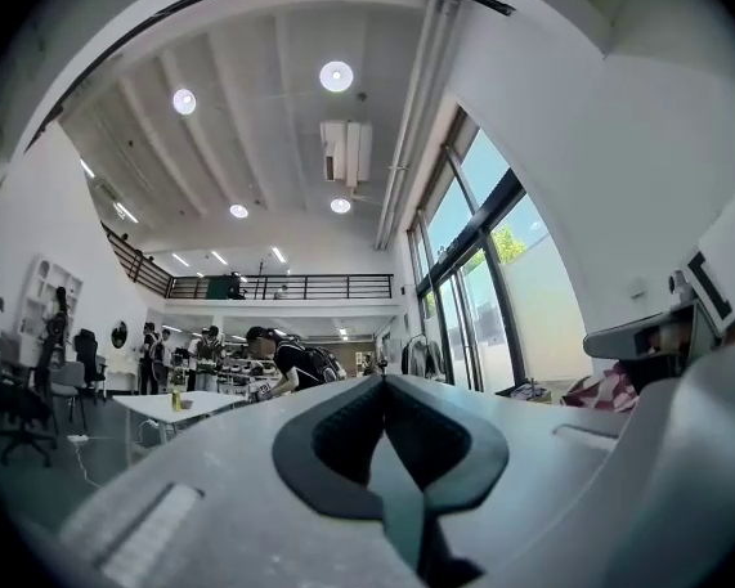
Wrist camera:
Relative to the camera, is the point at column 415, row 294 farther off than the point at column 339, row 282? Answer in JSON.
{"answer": false}
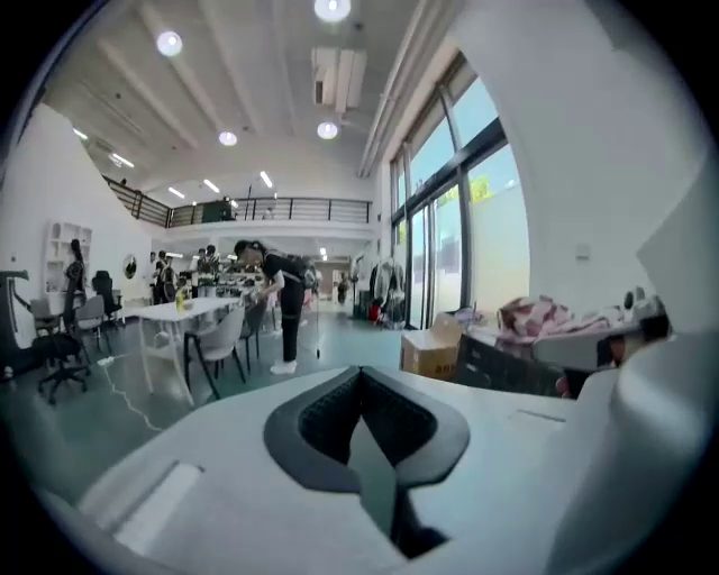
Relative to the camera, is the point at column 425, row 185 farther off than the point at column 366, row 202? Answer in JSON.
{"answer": false}
